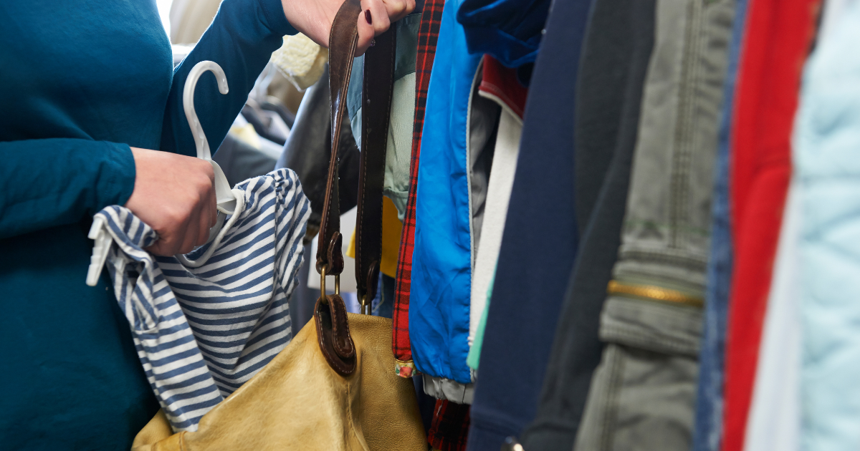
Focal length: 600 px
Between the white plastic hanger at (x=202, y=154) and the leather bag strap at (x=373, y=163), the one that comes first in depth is the white plastic hanger.
